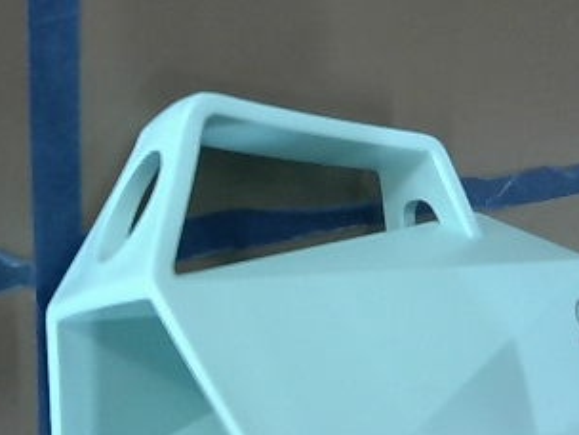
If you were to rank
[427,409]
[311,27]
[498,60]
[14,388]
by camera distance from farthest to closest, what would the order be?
1. [498,60]
2. [311,27]
3. [14,388]
4. [427,409]

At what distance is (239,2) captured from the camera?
184mm

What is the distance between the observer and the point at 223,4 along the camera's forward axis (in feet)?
0.597

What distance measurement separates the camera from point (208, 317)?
0.138m

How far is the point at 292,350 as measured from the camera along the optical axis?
5.55 inches

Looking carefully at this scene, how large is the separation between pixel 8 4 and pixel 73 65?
16 millimetres

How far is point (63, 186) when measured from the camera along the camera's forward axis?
0.171 metres

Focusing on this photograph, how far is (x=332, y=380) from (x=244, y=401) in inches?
0.67

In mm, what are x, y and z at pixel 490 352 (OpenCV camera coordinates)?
(37, 25, 164)

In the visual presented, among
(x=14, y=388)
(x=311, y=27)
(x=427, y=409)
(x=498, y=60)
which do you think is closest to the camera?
(x=427, y=409)

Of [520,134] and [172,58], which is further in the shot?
[520,134]

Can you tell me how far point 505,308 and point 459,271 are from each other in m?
0.011

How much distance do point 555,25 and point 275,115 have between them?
109 mm

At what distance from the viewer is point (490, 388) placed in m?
0.161

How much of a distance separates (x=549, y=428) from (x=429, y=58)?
3.79 inches

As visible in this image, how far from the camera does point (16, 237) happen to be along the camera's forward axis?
0.168 metres

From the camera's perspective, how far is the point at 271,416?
0.131 meters

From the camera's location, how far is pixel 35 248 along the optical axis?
0.171m

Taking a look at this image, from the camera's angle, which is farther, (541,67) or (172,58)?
(541,67)

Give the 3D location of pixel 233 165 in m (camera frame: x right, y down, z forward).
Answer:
(-0.012, -0.011, 0.193)

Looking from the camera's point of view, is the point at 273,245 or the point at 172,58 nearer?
the point at 172,58

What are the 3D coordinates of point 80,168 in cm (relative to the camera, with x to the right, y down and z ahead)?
(-4.1, -1.0, 17.3)
